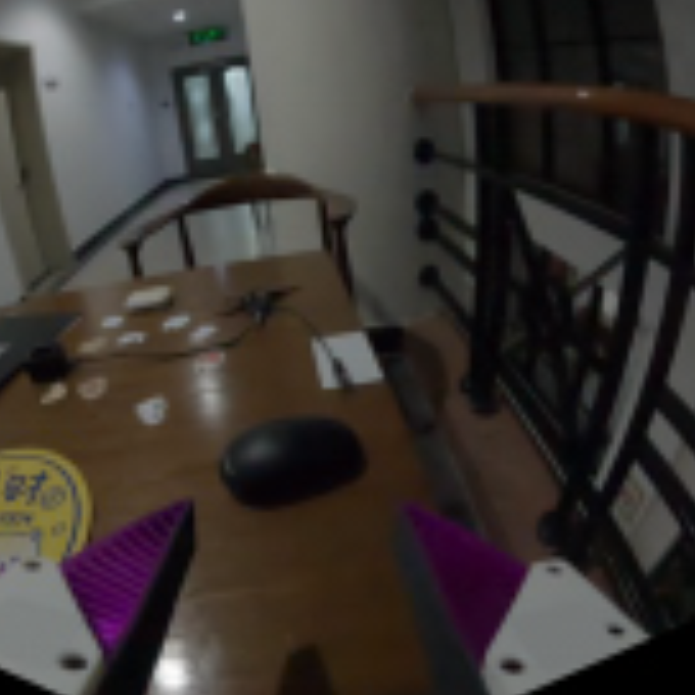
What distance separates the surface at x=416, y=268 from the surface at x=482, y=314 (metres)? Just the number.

0.49

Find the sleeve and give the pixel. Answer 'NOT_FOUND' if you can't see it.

NOT_FOUND

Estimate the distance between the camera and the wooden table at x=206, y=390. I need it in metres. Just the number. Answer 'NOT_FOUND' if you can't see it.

0.44

